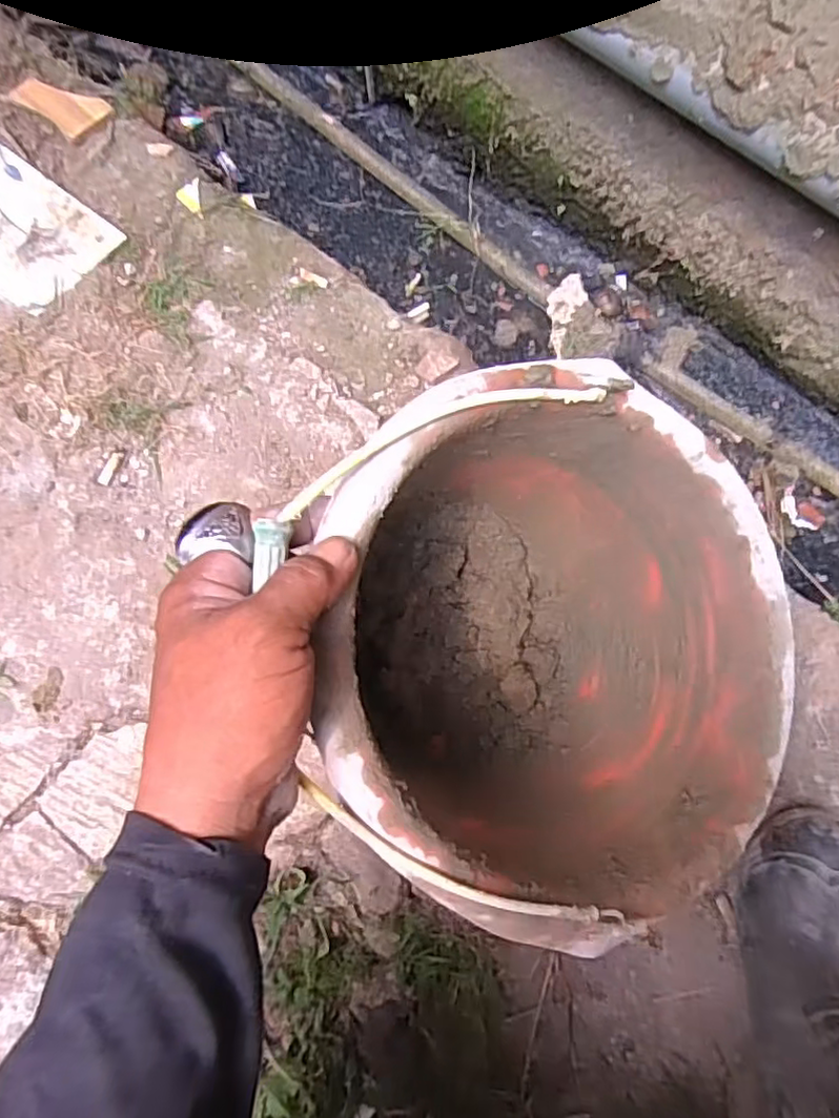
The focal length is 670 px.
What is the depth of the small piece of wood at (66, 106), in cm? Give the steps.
Edge pixels: (25, 79), (98, 127)
Actual span ≈ 8.3 cm
Apparent span = √((98 - 25)² + (127 - 79)²) = 87 px
Depth = focal length × actual span / apparent span = 670 × 8.3 / 87 = 63.9 cm
